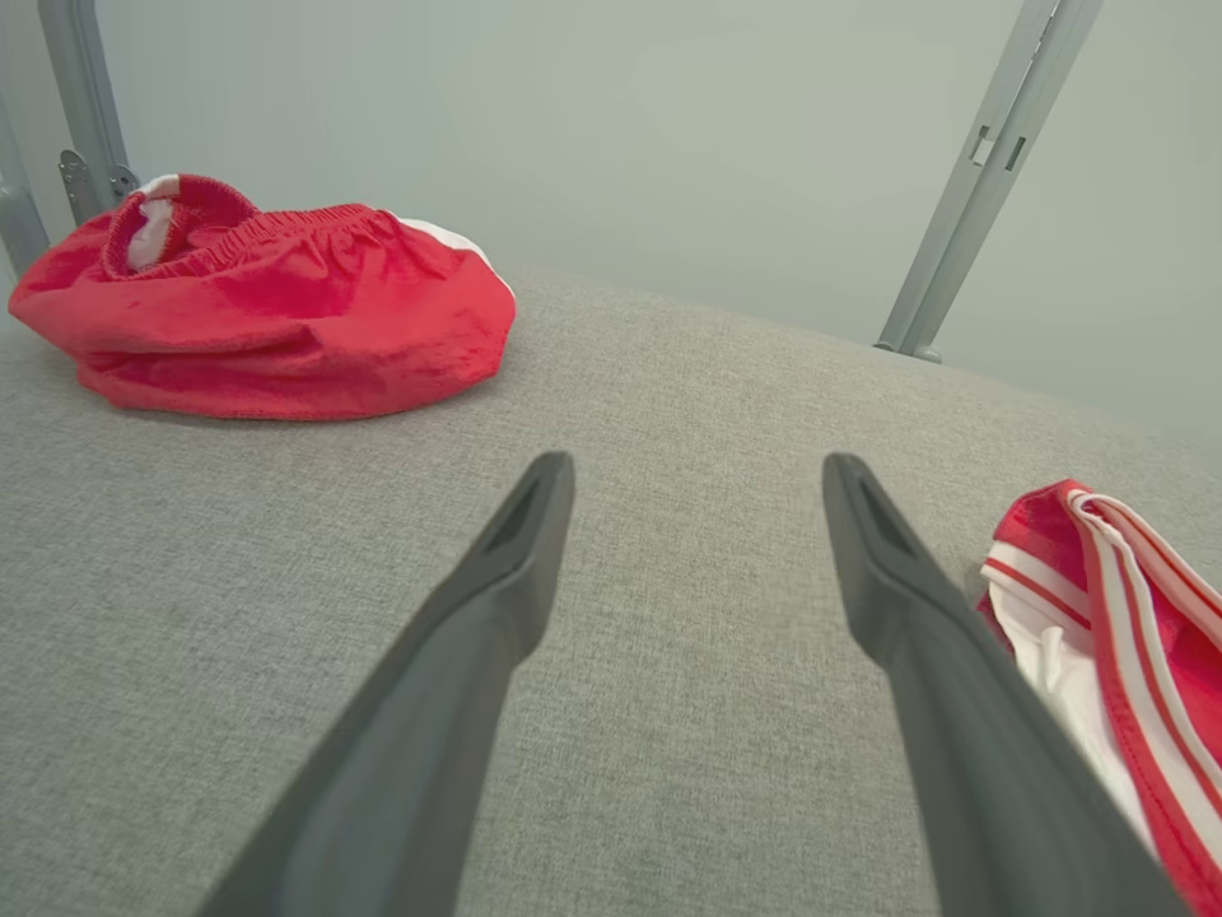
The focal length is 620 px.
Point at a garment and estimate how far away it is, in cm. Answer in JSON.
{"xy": [229, 310], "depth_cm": 25.2}
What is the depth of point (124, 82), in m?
0.69
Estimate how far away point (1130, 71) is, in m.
0.61
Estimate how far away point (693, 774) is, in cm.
18.5
